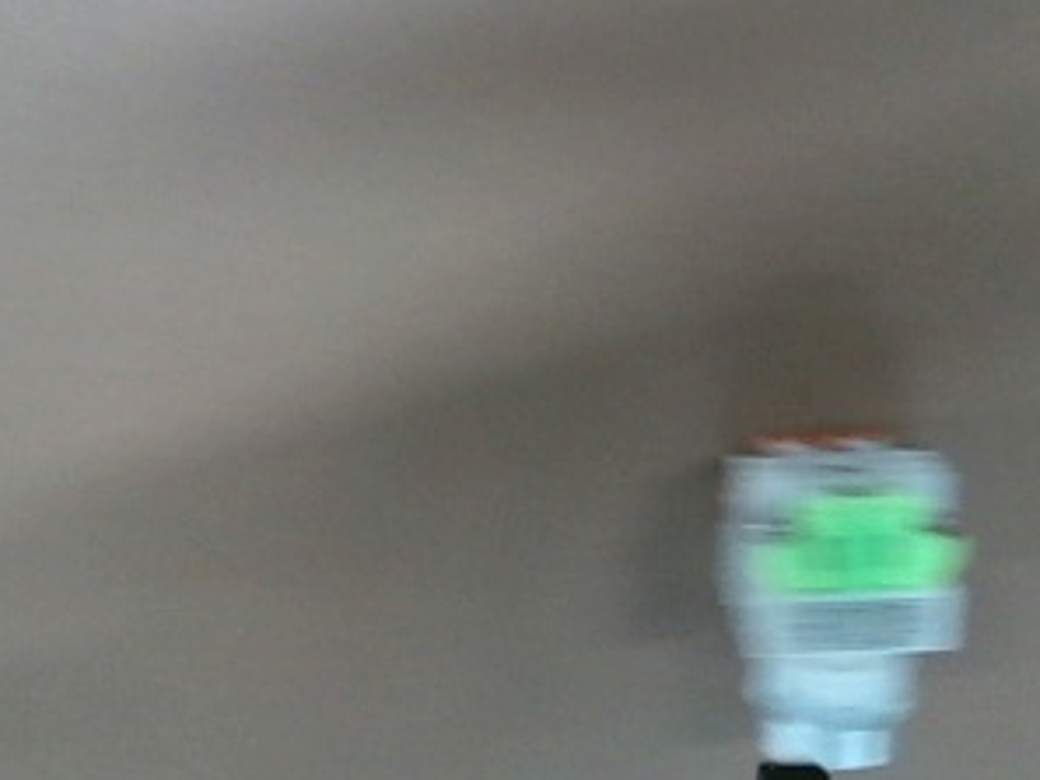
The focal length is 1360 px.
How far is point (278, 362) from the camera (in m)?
0.274
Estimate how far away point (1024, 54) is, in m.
0.254
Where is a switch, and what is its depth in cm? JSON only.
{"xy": [845, 599], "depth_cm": 25.8}
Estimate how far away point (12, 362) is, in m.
0.273
